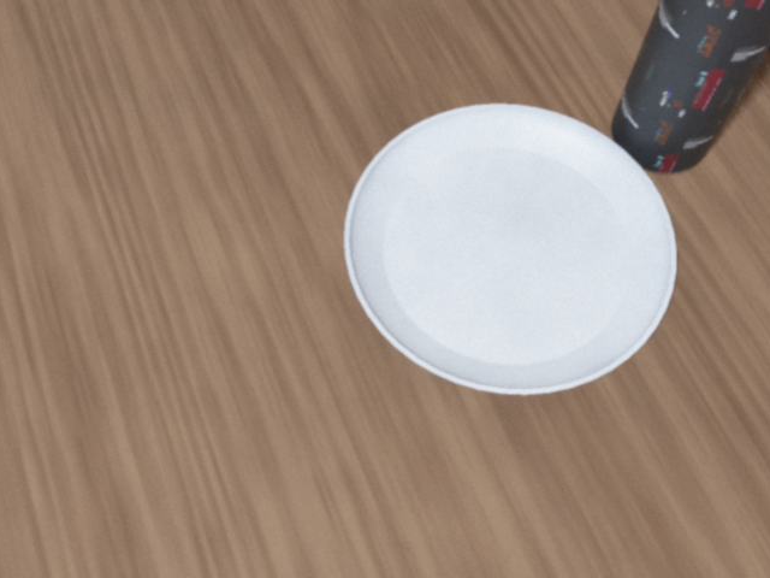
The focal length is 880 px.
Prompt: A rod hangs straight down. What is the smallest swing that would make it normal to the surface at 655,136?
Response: 90°

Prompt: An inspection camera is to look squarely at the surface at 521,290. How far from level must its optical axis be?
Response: 90°

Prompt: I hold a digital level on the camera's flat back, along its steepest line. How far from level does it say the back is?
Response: 26°

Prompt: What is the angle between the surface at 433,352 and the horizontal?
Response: 28°

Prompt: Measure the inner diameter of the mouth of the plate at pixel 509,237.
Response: 16 cm

